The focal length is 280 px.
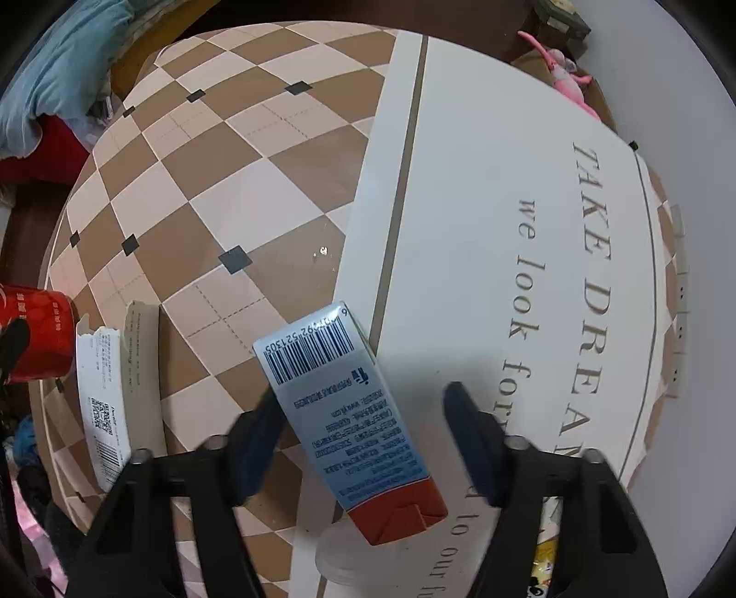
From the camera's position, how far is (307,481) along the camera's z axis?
129 millimetres

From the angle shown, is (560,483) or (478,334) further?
(478,334)

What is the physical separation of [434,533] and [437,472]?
4.8 cm

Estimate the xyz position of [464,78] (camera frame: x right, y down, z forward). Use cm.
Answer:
(7.0, -16.7, 14.2)

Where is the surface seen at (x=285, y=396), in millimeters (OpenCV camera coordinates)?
(-25, 26, 83)

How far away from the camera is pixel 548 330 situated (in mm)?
136

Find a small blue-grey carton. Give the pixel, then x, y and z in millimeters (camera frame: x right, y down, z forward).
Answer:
(341, 405), at (-8, 28, 84)

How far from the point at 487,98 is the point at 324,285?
0.561 feet

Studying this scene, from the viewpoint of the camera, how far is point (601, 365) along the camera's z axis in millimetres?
136

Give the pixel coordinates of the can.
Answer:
[39, 331]

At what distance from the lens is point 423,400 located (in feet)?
0.434

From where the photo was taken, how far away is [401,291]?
134mm

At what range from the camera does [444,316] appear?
0.134 metres

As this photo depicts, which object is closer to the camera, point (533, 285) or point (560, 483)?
point (560, 483)

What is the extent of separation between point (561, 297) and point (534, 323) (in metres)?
0.027

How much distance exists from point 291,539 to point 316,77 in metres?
0.294

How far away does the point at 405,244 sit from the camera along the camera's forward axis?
0.443 ft

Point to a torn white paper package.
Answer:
(115, 391)

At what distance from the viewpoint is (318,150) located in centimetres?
13.6
